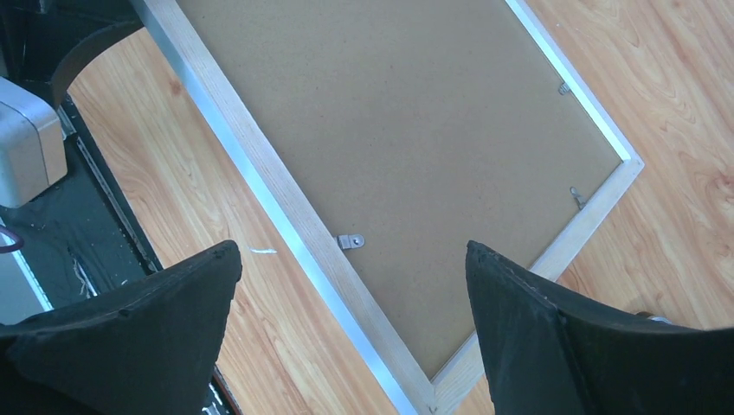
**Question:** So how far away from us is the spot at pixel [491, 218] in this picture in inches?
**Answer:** 9.8 inches

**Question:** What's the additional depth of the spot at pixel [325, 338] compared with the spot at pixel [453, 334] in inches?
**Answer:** 7.6 inches

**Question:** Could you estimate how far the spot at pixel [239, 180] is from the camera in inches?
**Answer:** 16.1 inches

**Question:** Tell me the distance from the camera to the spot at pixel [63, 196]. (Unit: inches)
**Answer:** 16.9 inches

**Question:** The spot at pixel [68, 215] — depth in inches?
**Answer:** 16.9 inches

